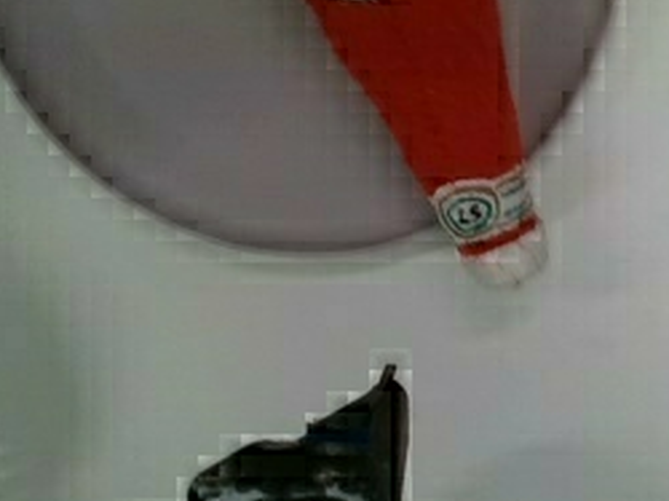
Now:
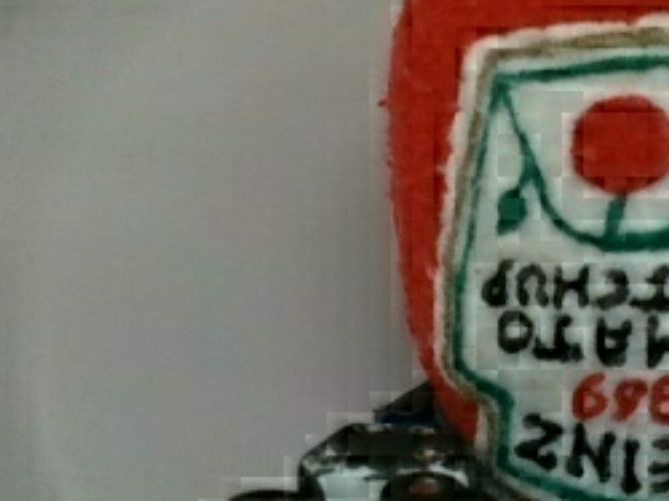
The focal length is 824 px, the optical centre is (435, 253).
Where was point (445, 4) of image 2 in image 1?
out of view
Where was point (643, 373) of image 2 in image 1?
out of view
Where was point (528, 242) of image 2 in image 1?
out of view
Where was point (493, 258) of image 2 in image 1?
out of view
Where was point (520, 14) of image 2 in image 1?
out of view
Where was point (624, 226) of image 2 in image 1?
out of view
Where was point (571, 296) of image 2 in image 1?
out of view
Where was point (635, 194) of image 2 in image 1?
out of view
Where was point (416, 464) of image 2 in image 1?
on the gripper
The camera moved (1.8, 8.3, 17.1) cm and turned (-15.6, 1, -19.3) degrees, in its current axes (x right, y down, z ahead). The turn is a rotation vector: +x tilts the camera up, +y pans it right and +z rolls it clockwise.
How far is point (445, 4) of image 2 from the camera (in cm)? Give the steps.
Match in image 1: out of view, so can't triangulate
Estimated depth ≈ 11.7 cm
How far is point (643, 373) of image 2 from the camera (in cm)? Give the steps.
Match in image 1: out of view, so can't triangulate
Estimated depth ≈ 11.5 cm
